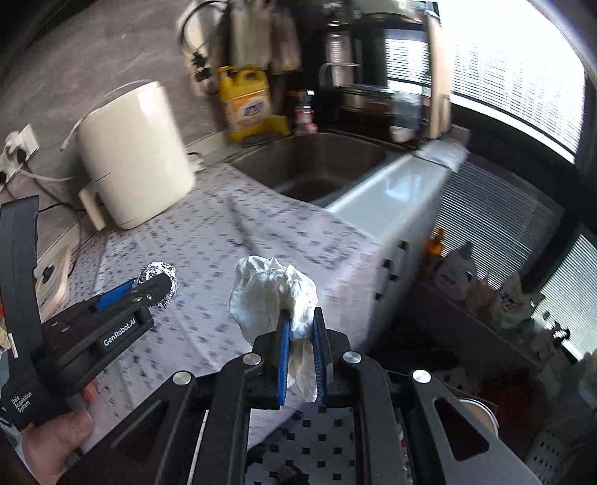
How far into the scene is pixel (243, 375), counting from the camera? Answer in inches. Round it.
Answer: About 3 in.
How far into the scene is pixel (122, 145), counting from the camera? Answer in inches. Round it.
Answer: About 11 in.
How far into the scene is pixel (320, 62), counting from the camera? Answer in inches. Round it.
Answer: About 20 in.
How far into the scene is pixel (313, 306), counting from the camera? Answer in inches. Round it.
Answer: About 5 in.
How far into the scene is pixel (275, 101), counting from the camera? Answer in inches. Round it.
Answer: About 24 in.
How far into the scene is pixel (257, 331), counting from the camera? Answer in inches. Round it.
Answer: About 5 in.
